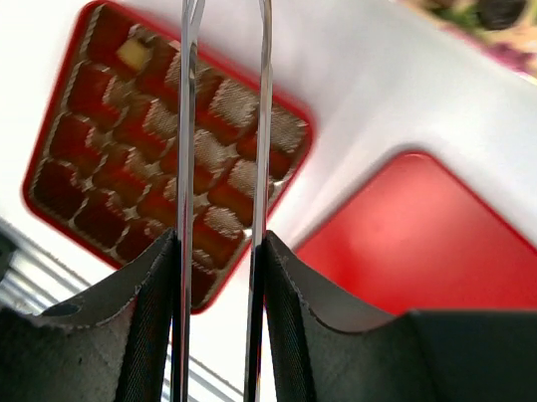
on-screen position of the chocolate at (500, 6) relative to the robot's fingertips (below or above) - Above.
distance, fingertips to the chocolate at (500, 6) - 22.8 centimetres.
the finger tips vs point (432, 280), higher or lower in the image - Higher.
